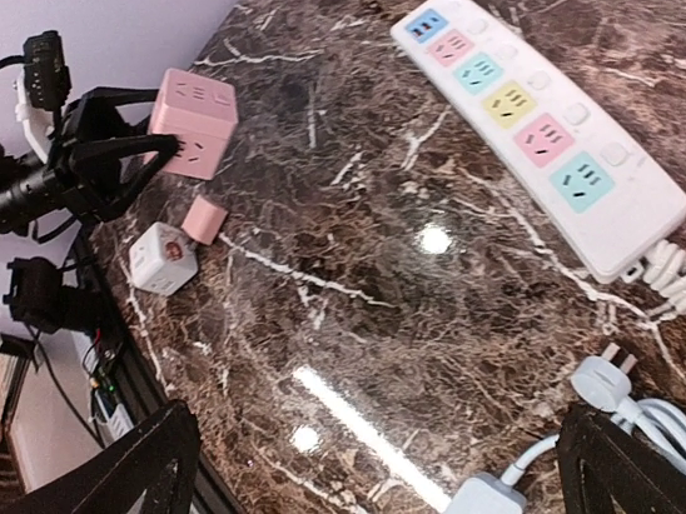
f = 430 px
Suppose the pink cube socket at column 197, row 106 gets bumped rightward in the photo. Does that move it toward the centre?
Yes.
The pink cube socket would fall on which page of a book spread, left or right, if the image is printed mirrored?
Right.
